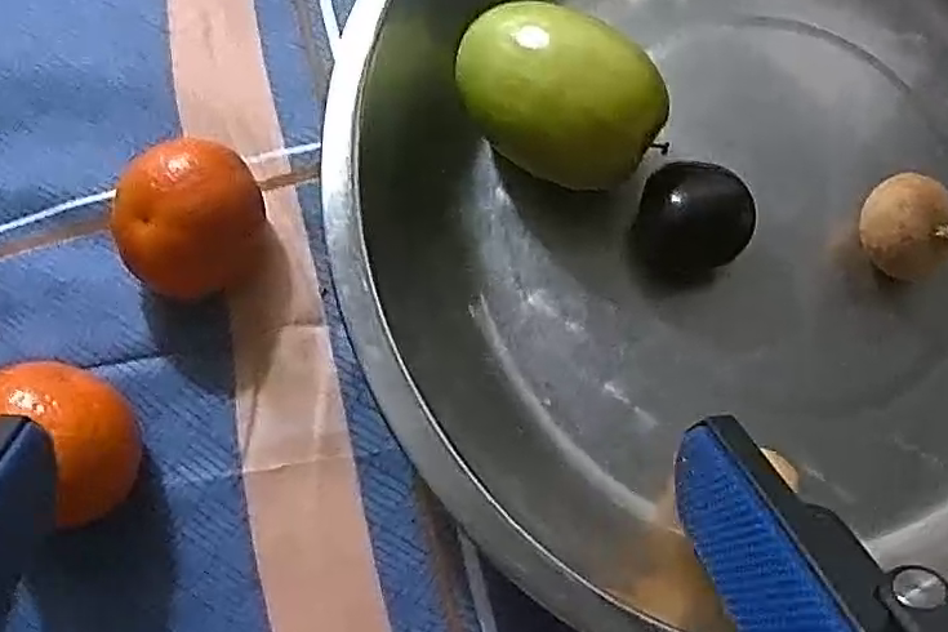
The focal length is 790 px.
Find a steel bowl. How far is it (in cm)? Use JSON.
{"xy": [840, 23], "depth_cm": 20.0}
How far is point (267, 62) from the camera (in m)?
0.21
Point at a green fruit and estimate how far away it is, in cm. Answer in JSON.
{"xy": [560, 93], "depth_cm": 16.2}
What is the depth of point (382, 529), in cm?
16.2
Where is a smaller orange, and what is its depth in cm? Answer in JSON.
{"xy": [187, 204], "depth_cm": 16.9}
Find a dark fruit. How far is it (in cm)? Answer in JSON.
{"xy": [697, 216], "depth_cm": 16.2}
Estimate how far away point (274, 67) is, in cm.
21.2
